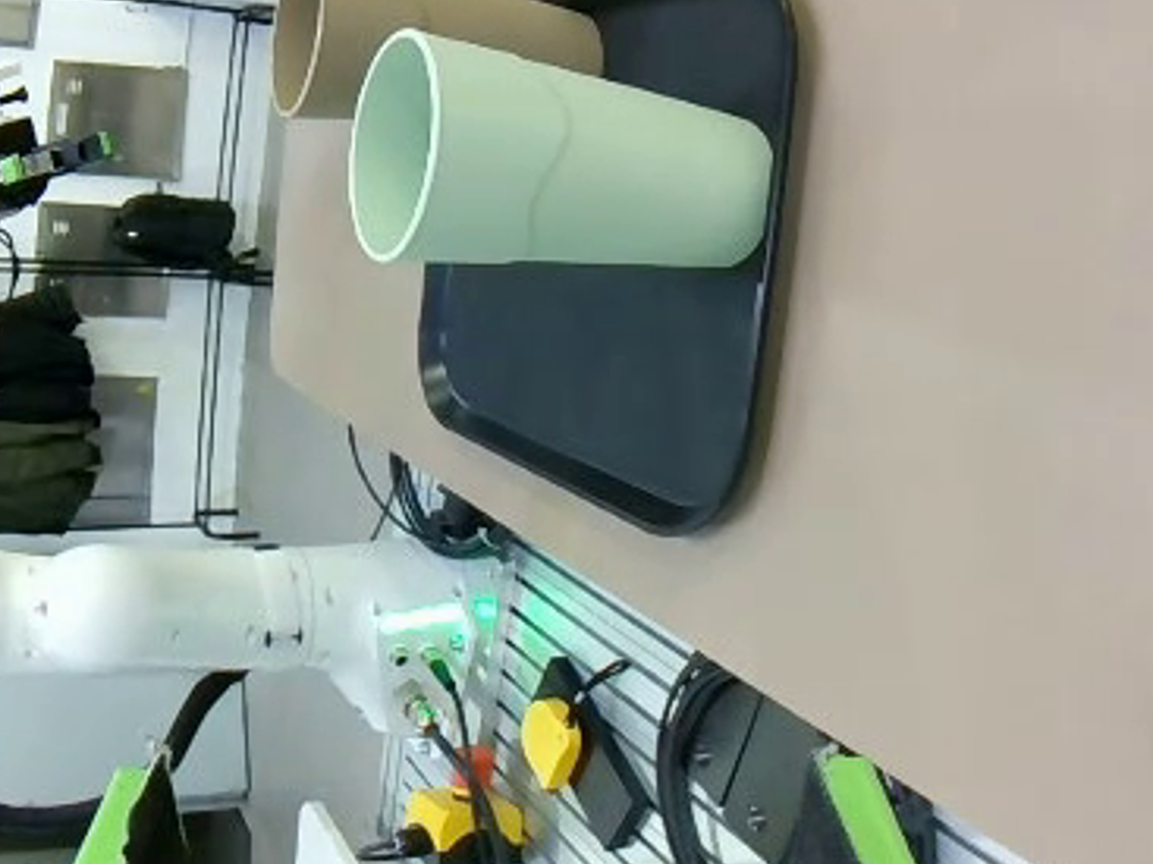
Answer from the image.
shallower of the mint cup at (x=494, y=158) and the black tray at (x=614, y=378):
the mint cup
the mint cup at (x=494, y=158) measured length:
0.170 meters
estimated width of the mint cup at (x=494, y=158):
0.073 meters
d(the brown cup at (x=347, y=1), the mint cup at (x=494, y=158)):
0.168 meters
